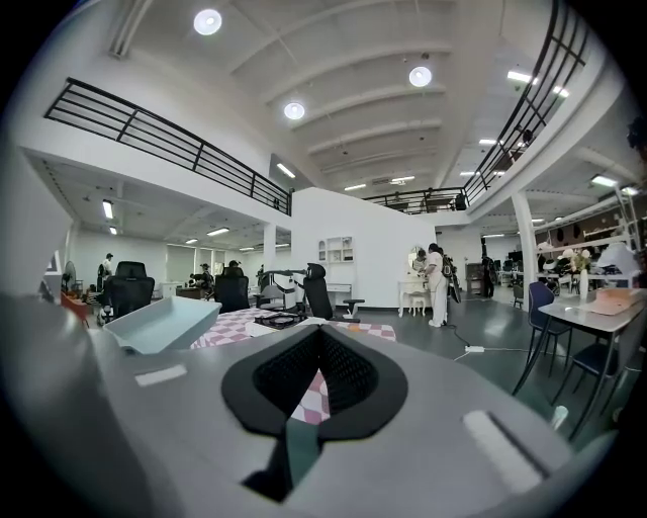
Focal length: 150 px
A straight line from the surface at <247, 256> to the surface at <239, 278> would be 6.05 m long.
Of the surface at <455, 197> and the surface at <247, 256>, the camera is farther from the surface at <247, 256>.
Measured in 3D, the distance from the surface at <239, 209> to the surface at <228, 128> is 2.43 m.
As far as I can tell, the surface at <228, 128> is 3.04 m from the camera.
Measured from the camera, the farther of the surface at <239, 209> and the surface at <239, 278> is the surface at <239, 209>.
Of the surface at <448, 243> and the surface at <315, 321>, the one sitting further away is the surface at <448, 243>.
The direct distance between the surface at <448, 243> and the surface at <455, 197> works out to 1.78 m.
